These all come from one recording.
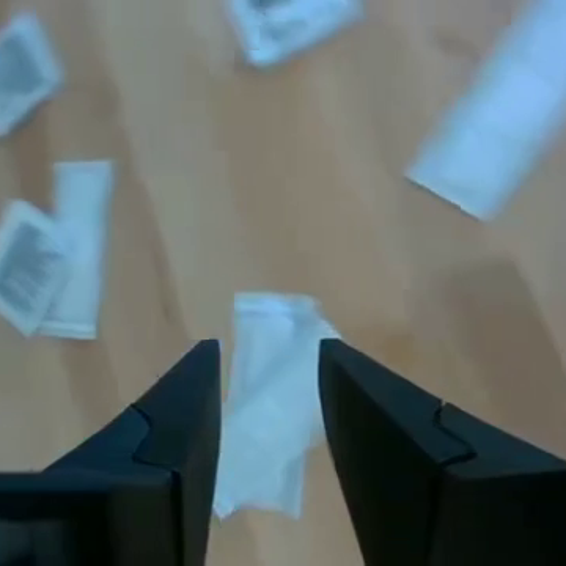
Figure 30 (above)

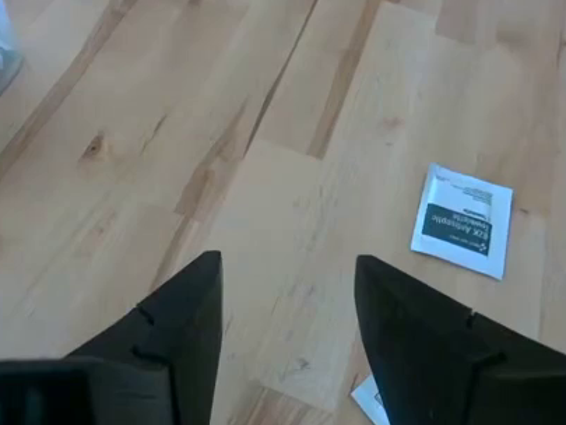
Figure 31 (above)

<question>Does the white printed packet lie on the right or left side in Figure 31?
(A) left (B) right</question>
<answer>(B) right</answer>
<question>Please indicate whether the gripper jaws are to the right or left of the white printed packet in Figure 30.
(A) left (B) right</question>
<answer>(B) right</answer>
